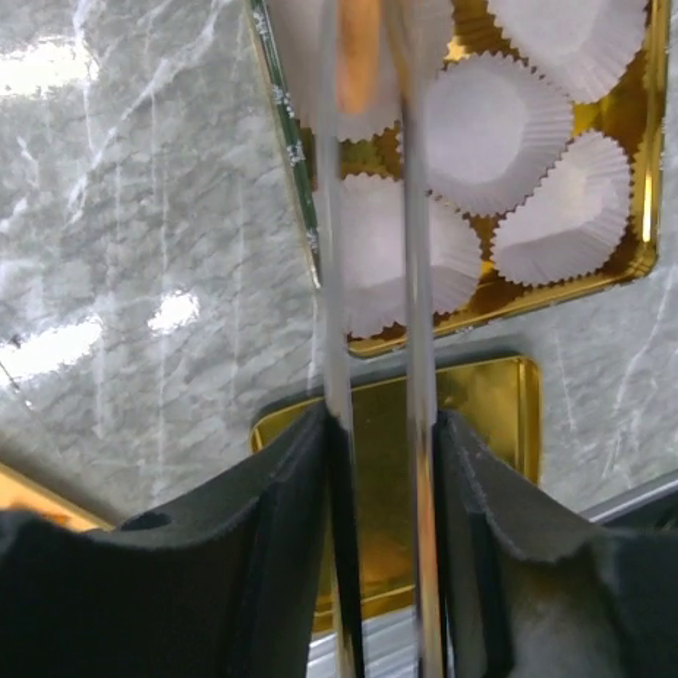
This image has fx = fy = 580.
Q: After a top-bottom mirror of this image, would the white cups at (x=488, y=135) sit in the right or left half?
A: Right
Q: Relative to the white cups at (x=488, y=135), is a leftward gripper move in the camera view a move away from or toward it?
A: Away from
